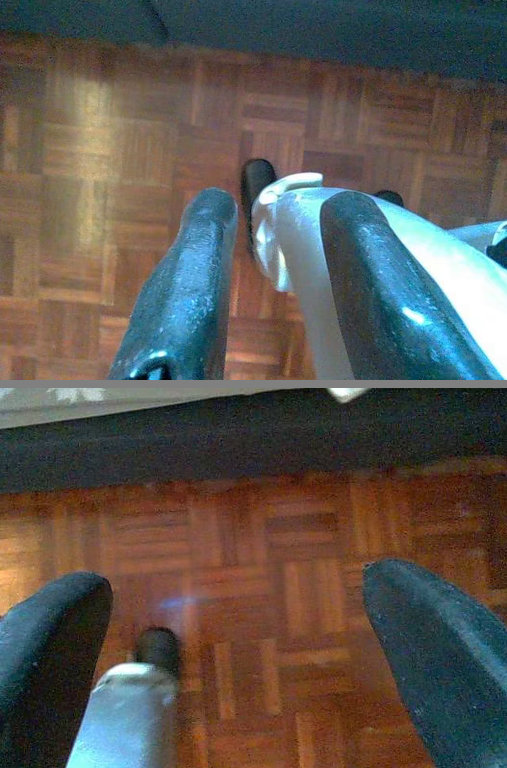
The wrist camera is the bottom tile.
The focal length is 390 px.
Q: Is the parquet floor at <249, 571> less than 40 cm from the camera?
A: No
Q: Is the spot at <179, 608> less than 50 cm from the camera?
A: No
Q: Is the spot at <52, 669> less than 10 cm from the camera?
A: Yes
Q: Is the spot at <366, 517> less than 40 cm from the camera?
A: No
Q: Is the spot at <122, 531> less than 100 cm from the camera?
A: Yes
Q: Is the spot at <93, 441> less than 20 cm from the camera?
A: No
